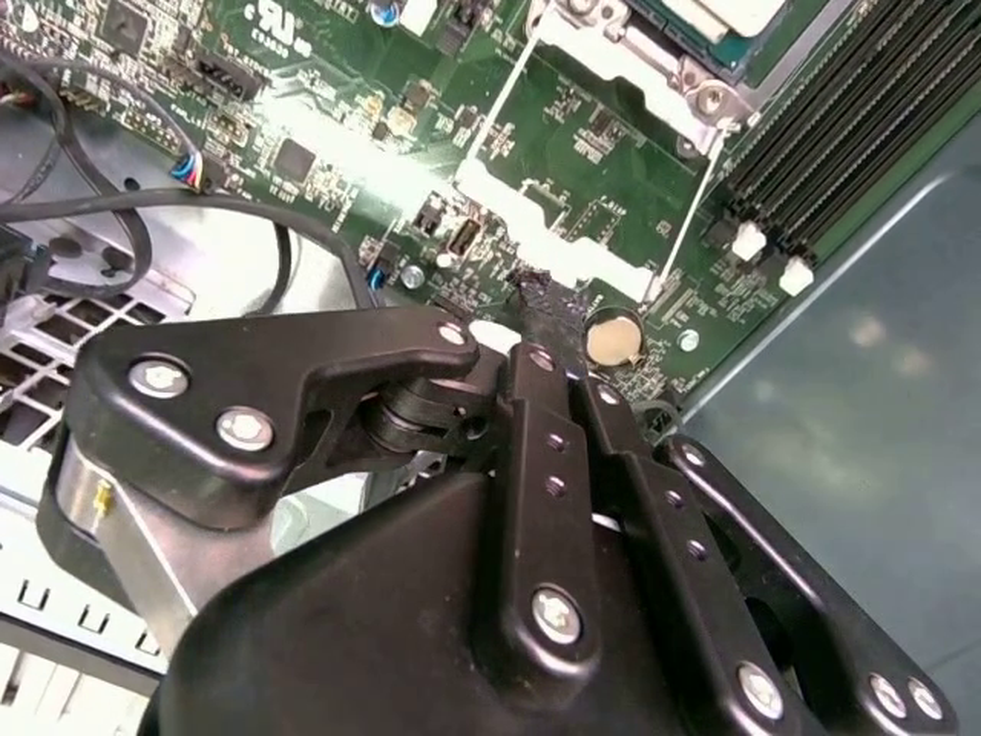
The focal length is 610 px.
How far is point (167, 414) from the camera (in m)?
0.066
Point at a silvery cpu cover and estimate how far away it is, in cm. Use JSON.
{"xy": [675, 85], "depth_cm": 17.0}
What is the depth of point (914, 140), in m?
0.178
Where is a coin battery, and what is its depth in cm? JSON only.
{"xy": [609, 336], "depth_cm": 21.5}
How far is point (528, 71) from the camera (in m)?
0.177
